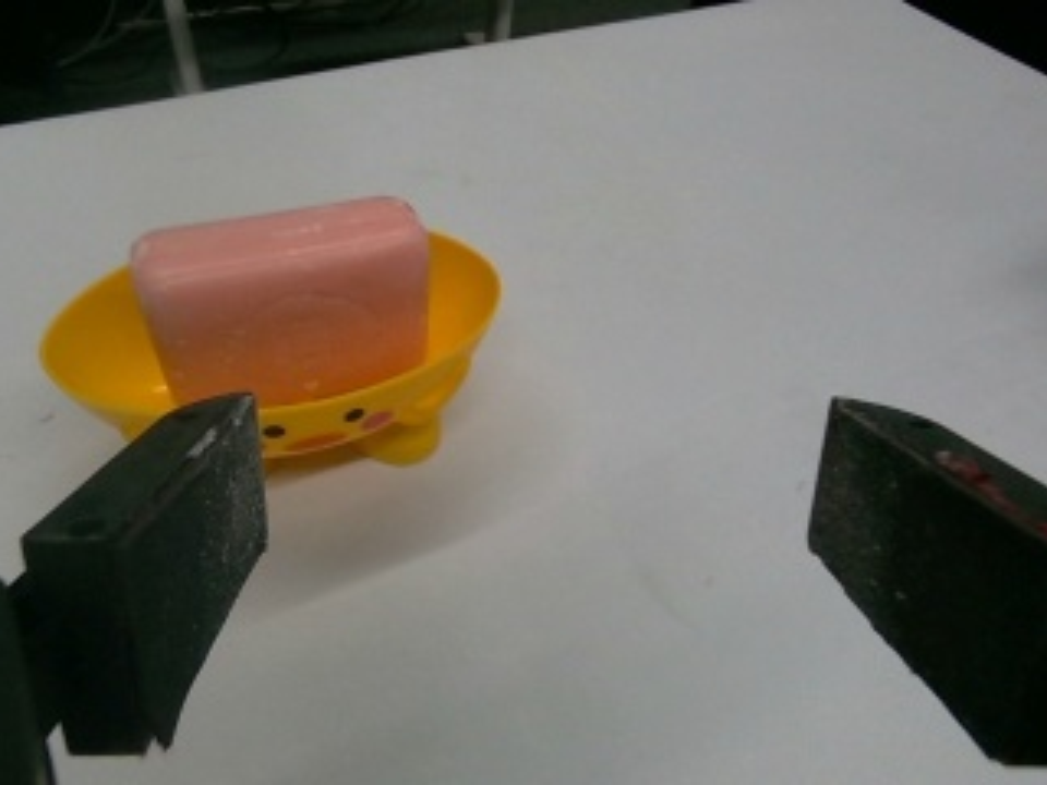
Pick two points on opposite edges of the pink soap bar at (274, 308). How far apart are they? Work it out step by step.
Real size: about 7.2 cm
Endpoints: (150, 327), (425, 286)
Size in the image = sqrt((425 - 150)^2 + (327 - 286)^2) = 278 px
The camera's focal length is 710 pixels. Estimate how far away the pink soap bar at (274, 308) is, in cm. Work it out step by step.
Distance from the camera = focal length * real size / size in the image = 710 * 7.2 / 278 = 18.4 cm
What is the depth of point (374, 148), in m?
0.353
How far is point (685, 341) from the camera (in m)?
0.284
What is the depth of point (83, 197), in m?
0.310
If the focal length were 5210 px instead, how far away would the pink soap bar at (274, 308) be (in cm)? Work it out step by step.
Distance from the camera = focal length * real size / size in the image = 5210 * 7.2 / 278 = 134.9 cm
